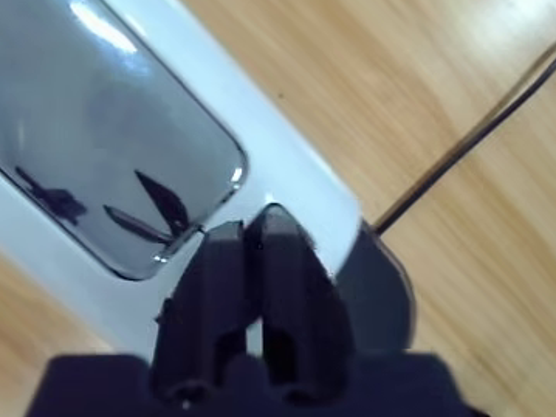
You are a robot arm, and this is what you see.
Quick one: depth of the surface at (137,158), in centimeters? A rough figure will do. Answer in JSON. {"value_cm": 12}
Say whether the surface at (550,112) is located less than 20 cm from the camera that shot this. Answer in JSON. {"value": false}
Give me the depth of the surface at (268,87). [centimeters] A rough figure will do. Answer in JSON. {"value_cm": 36}
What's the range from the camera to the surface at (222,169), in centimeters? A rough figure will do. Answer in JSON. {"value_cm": 13}
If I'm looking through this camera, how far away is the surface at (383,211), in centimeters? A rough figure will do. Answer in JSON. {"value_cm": 38}
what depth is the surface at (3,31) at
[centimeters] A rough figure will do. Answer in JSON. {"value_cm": 11}
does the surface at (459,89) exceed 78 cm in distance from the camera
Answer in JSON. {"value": false}
